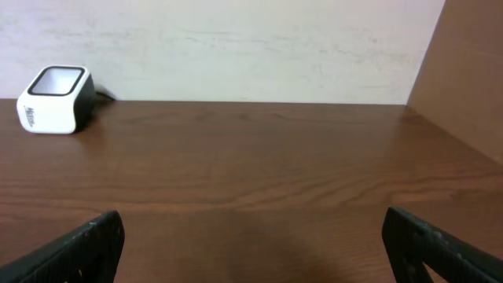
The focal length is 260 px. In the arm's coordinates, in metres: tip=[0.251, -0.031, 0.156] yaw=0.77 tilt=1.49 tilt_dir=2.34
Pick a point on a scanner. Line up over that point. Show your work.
Scanner: pixel (54, 99)
Where the gripper would land: below the picture
Gap right in the picture ≈ -0.309 m
Gap up in the picture ≈ 0.316 m
Picture right, in the arm's axes = (cos(yaw), sin(yaw)) = (cos(0.77), sin(0.77)) = (0.718, 0.696)
Picture up, in the arm's axes = (-sin(yaw), cos(yaw)) = (-0.696, 0.718)
Move = gap right × picture right + gap up × picture up = -0.309 × (0.718, 0.696) + 0.316 × (-0.696, 0.718) = (-0.442, 0.012) m
Goal = tip + move = (0.251, -0.031) + (-0.442, 0.012) = (-0.191, -0.019) m
Length of the move = √((-0.442)² + 0.012²) = 0.442 m
Lined up already (within 0.02 m)? 0.442 ≥ 0.02, so no
